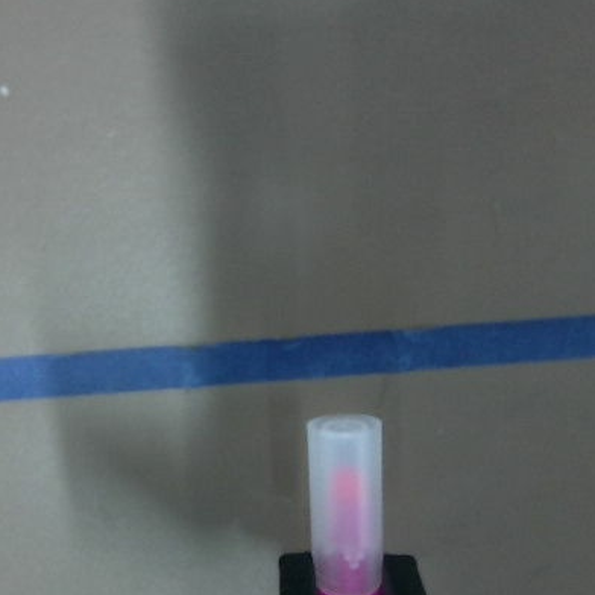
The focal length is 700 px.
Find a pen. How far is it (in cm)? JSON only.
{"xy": [343, 442], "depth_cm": 14.0}
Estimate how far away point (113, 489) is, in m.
0.163
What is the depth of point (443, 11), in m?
0.146
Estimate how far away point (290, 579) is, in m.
0.137
